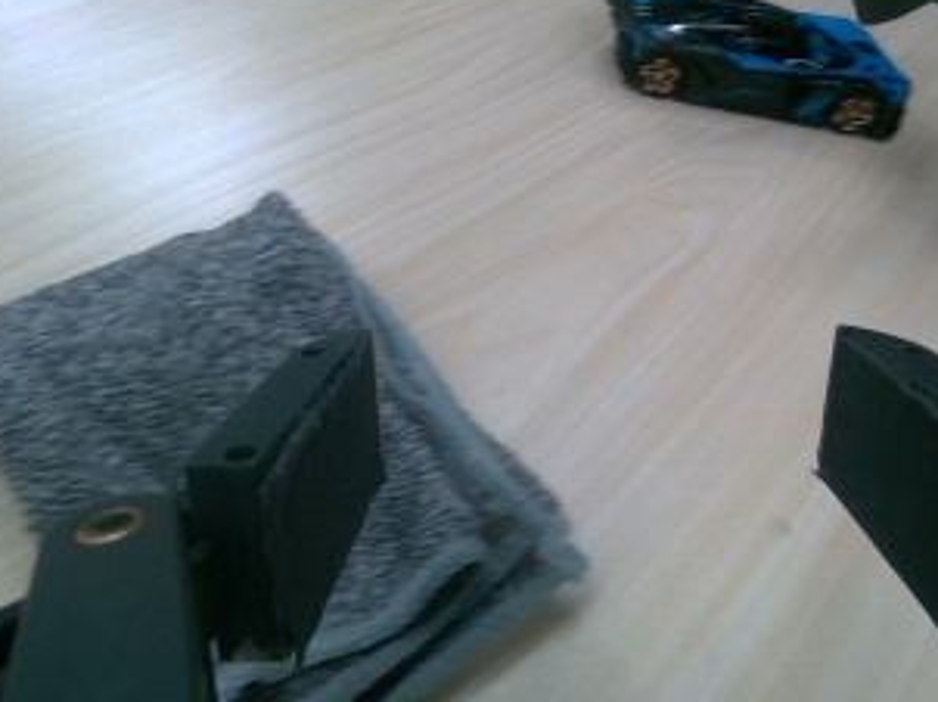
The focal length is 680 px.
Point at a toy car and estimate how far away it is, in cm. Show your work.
Position in the image: (719, 51)
Endpoints: (614, 18), (904, 102)
Apparent span = sqrt((904 - 614)^2 + (102 - 18)^2) = 302 px
True span: about 13.5 cm
Depth = focal length * true span / apparent span = 680 * 13.5 / 302 = 30.4 cm
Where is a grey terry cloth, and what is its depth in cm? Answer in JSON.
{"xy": [94, 374], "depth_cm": 15.5}
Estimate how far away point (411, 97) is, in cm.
29.0
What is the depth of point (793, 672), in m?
0.158
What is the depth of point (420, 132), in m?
0.274
